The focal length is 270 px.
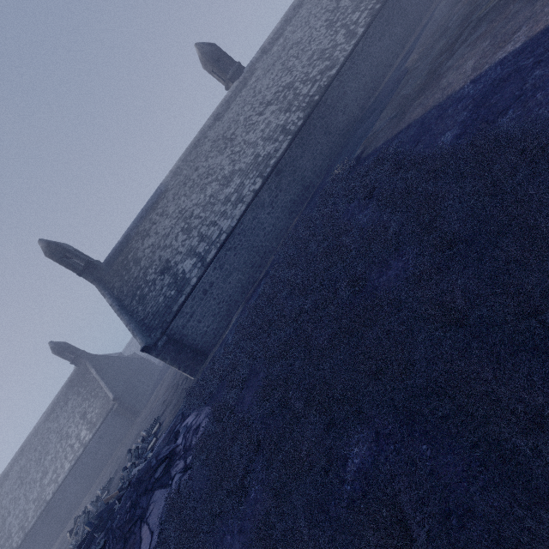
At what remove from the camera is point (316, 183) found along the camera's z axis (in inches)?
680

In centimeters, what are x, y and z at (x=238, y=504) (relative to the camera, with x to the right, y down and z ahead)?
(-62, 401, 478)

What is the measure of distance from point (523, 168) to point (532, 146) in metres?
0.27

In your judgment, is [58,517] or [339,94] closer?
[339,94]

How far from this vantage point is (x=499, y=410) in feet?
7.25

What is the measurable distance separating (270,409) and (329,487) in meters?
2.33

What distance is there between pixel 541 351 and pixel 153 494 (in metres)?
10.3

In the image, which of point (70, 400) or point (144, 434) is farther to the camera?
point (70, 400)

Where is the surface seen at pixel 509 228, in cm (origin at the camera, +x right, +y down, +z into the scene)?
(265, -52, 310)

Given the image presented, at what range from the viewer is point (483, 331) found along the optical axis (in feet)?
8.50

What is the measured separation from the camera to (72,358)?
33.2 metres

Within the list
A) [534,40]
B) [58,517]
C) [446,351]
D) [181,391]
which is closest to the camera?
[446,351]

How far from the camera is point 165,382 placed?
26.0m

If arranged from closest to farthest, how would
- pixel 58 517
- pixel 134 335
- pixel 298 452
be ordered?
1. pixel 298 452
2. pixel 134 335
3. pixel 58 517

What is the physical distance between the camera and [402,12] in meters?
18.6

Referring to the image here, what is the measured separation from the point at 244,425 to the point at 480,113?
8310 millimetres

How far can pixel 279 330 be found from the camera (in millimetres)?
7230

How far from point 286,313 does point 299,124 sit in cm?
1391

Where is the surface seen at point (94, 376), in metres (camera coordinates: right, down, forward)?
(-20.74, 11.73, 31.67)

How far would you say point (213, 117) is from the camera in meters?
21.8

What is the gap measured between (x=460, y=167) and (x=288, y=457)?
5.38 metres

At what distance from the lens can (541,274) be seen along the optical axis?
102 inches

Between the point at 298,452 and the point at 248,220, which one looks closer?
the point at 298,452
